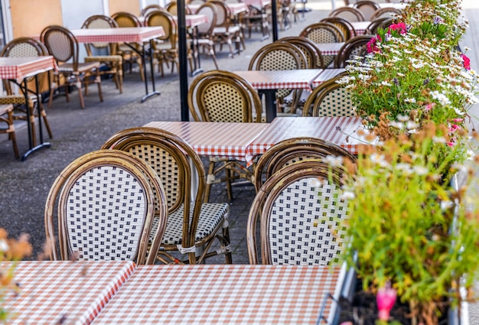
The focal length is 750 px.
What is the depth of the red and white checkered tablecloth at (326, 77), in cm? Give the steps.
Edges: (311, 86), (344, 68)
Actual size ~ 28.8 cm
Size in pixels = sqrt((344 - 311)**2 + (86 - 68)**2) = 38 px
Depth = focal length * actual size / size in pixels = 750 * 28.8 / 38 = 568.4 cm
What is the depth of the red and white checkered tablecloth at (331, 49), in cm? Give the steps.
Edges: (315, 45), (344, 43)
Actual size ~ 27.3 cm
Size in pixels = sqrt((344 - 315)**2 + (45 - 43)**2) = 29 px
Depth = focal length * actual size / size in pixels = 750 * 27.3 / 29 = 706.0 cm
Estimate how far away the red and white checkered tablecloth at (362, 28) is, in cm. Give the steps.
Edges: (350, 23), (371, 22)
Actual size ~ 23.0 cm
Size in pixels = sqrt((371 - 350)**2 + (23 - 22)**2) = 21 px
Depth = focal length * actual size / size in pixels = 750 * 23.0 / 21 = 821.4 cm
